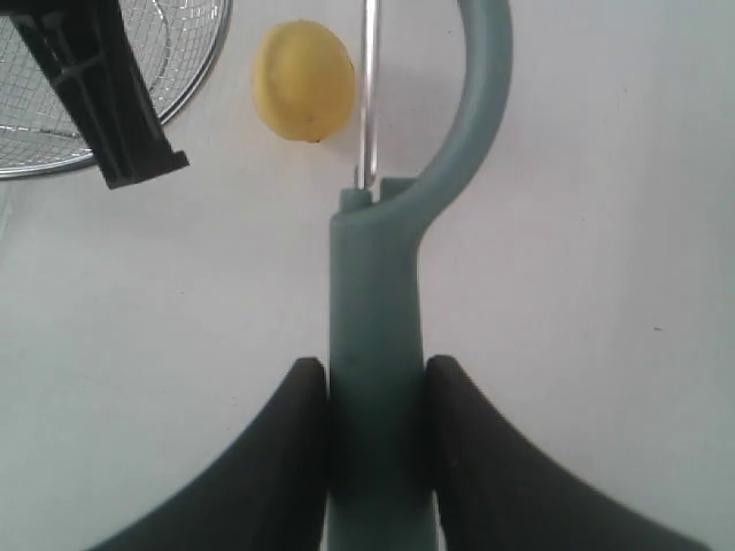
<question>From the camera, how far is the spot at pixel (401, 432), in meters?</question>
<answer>0.101 meters.</answer>
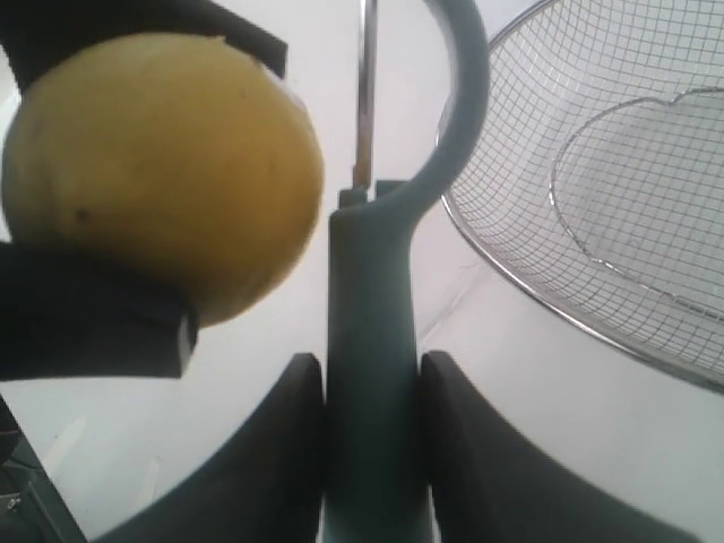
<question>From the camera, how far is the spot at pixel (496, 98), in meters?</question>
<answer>0.320 meters.</answer>
